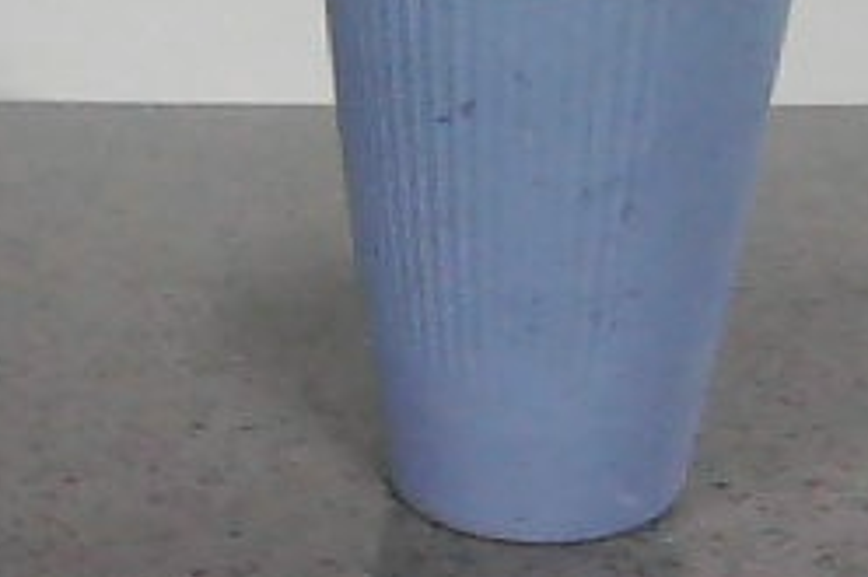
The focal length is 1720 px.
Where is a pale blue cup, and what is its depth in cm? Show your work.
Location: (561, 187)
Opposite edges: (348, 201), (750, 201)
Size in the image = 750 − 348 = 402 px
Physical size ≈ 6.6 cm
Depth = focal length × physical size ÷ size in the image = 1720 × 6.6 ÷ 402 = 28.2 cm
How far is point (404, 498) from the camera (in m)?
0.321
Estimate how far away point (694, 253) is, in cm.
28.2
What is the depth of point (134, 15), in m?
0.560
